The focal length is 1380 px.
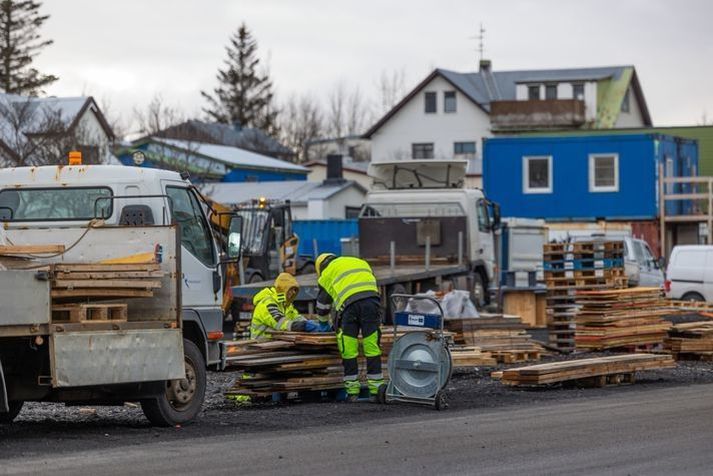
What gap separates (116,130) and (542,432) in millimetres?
53509

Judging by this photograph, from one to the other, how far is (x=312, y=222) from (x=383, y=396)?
33.3m

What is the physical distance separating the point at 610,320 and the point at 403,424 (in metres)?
8.66

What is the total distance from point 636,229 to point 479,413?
33012mm

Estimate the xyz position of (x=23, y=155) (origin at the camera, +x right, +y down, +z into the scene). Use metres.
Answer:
(-8.24, -2.04, 34.06)

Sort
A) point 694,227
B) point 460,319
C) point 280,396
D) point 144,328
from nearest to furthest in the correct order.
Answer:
1. point 144,328
2. point 280,396
3. point 460,319
4. point 694,227

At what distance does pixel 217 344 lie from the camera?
557 inches

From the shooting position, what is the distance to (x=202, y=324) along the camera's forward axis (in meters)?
13.9

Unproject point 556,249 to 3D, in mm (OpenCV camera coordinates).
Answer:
(3457, 199, 23781)

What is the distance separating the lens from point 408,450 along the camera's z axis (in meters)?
11.4

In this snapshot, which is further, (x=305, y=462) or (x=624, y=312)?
(x=624, y=312)

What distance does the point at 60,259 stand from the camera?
13.0m

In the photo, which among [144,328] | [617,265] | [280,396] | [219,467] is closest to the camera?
[219,467]

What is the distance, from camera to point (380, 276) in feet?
87.9

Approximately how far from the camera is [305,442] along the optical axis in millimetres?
11930

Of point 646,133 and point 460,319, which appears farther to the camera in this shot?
point 646,133

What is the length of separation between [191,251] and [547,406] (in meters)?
4.36

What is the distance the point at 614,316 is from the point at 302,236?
92.6 feet

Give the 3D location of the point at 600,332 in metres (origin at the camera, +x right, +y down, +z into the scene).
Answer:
(3.77, 1.46, 21.28)

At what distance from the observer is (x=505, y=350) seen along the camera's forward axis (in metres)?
20.1

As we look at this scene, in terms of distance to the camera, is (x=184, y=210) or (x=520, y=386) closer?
(x=184, y=210)

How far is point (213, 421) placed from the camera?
45.7 feet

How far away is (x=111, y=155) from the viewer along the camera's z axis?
4294 centimetres
